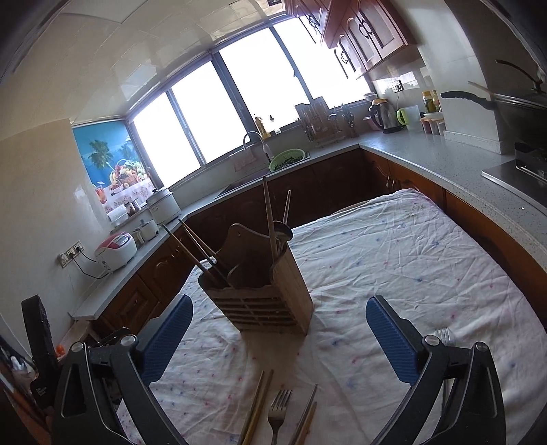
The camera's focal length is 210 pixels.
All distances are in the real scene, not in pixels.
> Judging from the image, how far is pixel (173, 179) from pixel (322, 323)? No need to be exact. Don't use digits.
ninety-nine inches
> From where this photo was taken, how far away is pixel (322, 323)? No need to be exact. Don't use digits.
twelve inches
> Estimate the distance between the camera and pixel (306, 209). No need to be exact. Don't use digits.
fifty-nine inches
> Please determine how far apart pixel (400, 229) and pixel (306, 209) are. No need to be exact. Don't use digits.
forty-three inches
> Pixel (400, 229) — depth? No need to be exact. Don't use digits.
sixteen inches
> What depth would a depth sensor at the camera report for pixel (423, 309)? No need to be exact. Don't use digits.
ten inches
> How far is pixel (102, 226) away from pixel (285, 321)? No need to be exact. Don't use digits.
seventy-one inches
